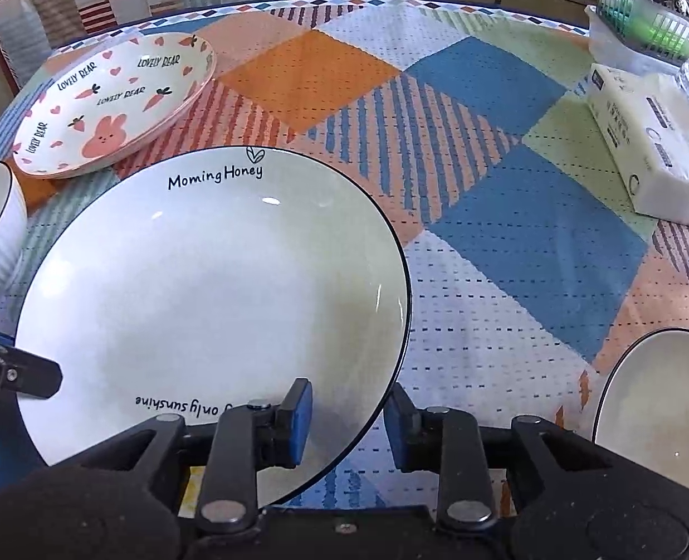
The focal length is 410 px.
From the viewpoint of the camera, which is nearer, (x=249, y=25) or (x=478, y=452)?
(x=478, y=452)

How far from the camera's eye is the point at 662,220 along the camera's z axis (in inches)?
9.84

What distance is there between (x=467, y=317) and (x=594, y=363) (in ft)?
0.258

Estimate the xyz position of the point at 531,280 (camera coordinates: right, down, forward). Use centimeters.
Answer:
(10.9, -0.1, 22.6)

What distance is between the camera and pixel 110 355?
17.6 centimetres

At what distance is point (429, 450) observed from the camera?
3.56 inches

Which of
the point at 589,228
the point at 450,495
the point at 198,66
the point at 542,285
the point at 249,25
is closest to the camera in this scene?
the point at 450,495

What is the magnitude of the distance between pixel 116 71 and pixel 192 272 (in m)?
0.297

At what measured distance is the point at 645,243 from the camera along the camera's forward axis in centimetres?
23.9

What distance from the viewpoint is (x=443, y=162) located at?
0.897ft

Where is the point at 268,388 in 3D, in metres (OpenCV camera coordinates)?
(-0.033, 0.046, 0.172)

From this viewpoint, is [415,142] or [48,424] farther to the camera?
[415,142]

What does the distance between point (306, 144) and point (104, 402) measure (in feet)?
0.696

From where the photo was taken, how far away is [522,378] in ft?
0.644

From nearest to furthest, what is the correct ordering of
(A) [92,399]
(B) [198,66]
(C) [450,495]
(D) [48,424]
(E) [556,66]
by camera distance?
(C) [450,495] < (D) [48,424] < (A) [92,399] < (B) [198,66] < (E) [556,66]

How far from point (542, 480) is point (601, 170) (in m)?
0.298

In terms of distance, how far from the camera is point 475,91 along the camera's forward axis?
32.0cm

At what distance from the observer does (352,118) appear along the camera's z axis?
0.299 metres

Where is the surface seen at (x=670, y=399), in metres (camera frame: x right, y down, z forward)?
(0.161, 0.056, 0.152)

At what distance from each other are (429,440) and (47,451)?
14.7cm

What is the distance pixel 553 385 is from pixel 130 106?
1.267ft

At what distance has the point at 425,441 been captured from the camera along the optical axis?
0.300 ft

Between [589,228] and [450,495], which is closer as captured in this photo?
[450,495]
